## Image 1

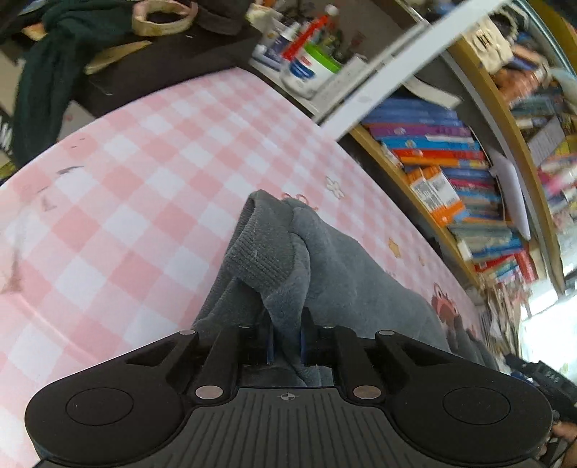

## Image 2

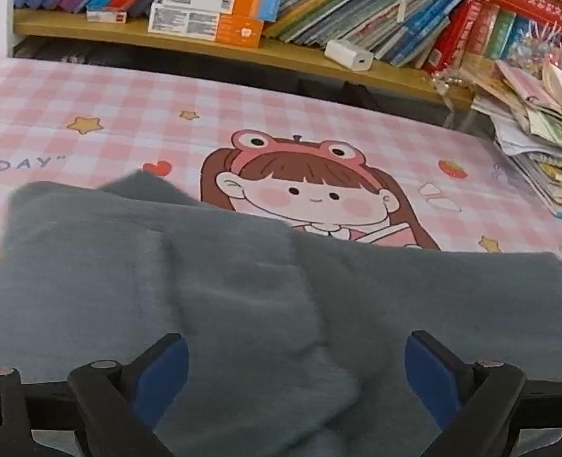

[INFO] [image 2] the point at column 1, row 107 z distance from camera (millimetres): 406
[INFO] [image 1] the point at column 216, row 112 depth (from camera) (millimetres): 277
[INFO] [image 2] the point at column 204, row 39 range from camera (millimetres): 552
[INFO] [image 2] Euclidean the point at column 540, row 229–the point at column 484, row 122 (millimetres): 213
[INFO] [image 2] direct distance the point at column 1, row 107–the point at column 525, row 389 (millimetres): 492
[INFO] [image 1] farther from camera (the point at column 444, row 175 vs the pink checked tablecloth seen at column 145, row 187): point at column 444, row 175
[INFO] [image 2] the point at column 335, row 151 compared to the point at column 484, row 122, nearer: point at column 335, row 151
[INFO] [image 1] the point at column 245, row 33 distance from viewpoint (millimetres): 331
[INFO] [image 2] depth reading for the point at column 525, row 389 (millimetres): 84
